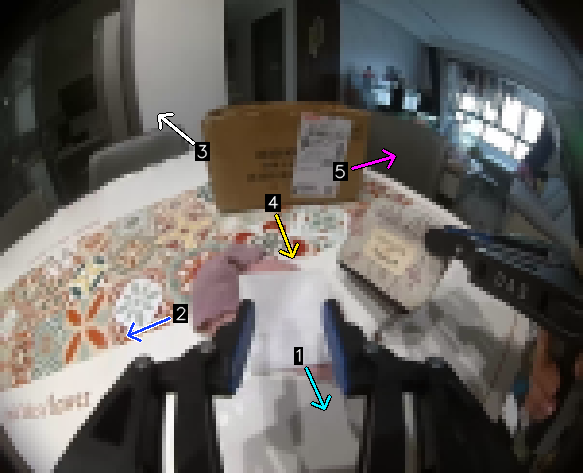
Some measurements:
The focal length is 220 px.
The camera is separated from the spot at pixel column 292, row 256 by 27 centimeters.
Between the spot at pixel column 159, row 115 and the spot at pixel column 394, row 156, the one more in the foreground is the spot at pixel column 394, row 156.
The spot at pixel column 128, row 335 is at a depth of 18 centimeters.
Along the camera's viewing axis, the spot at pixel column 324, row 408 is 14 centimeters out.
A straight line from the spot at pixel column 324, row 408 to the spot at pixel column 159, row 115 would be 156 centimeters long.
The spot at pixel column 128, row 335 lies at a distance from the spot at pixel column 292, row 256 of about 21 centimeters.
